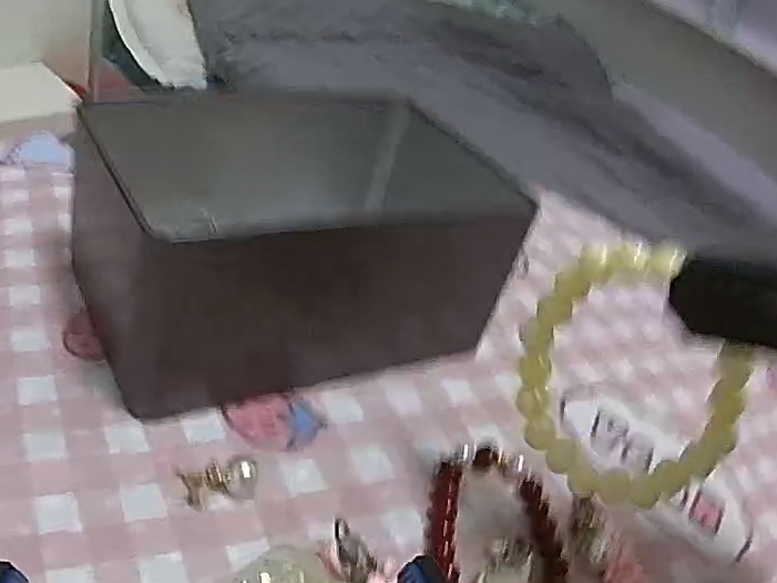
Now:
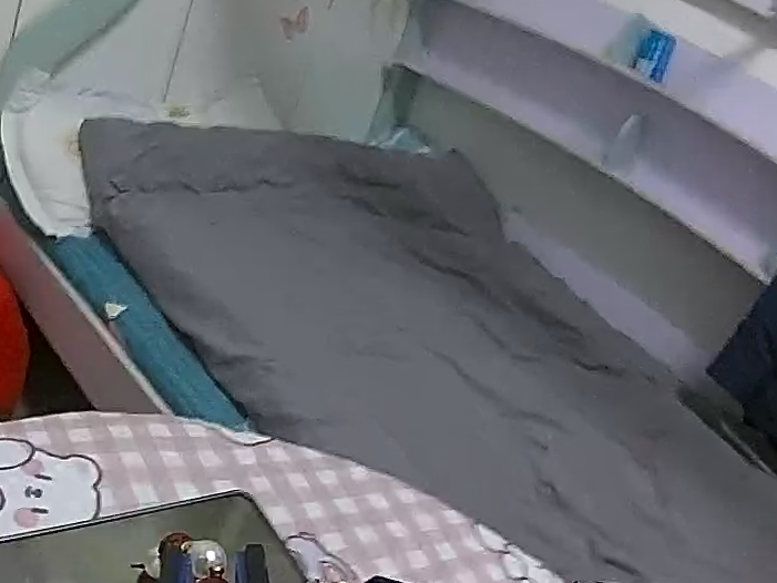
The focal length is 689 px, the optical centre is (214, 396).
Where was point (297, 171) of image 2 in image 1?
[406, 26]
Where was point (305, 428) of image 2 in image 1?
hidden
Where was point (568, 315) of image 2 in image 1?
[682, 164]
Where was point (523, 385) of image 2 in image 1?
[645, 215]
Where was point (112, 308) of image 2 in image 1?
hidden
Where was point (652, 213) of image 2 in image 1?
[756, 74]
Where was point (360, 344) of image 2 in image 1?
hidden
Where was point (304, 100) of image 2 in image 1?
out of view
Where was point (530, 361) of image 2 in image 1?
[650, 197]
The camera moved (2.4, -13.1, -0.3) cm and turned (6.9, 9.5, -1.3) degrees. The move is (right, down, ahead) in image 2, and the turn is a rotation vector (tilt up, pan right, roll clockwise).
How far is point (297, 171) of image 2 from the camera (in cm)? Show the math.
Same point in image 1: (406, 26)
Lens distortion: too large to triangulate
Estimated depth ~ 133.2 cm
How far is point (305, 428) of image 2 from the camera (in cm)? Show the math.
Same point in image 1: hidden, so can't triangulate
Estimated depth ~ 82.7 cm
